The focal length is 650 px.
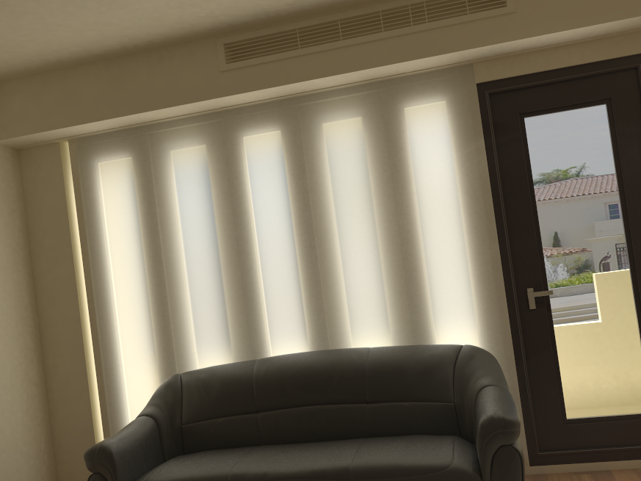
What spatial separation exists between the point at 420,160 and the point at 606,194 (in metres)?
1.16

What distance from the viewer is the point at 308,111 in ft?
14.2

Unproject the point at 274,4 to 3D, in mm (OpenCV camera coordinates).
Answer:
(-269, -1378, 3808)

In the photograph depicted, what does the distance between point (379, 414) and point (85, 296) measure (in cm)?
240

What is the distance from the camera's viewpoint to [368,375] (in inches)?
150

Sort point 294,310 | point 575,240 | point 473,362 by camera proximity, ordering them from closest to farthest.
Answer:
1. point 473,362
2. point 575,240
3. point 294,310

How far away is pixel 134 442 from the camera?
3.73 m

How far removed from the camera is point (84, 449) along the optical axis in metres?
4.70

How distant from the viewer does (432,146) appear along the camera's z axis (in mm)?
4150

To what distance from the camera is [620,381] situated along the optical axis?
3.96 metres

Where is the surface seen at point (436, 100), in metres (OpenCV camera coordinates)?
(0.74, -0.89, 4.15)

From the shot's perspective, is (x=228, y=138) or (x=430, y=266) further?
(x=228, y=138)

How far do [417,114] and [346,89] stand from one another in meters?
0.49

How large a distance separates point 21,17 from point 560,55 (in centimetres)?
312

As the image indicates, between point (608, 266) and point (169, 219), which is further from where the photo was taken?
point (169, 219)

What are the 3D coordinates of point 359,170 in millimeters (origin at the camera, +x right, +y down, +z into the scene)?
(254, -460, 4253)

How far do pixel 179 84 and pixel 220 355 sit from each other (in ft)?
5.98

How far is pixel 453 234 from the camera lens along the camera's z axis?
13.5ft

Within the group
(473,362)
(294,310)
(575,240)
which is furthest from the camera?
(294,310)

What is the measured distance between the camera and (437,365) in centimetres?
378

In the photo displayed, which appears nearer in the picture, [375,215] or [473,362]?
[473,362]

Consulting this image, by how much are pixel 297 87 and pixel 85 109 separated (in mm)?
1446

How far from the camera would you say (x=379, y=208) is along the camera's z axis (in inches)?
166
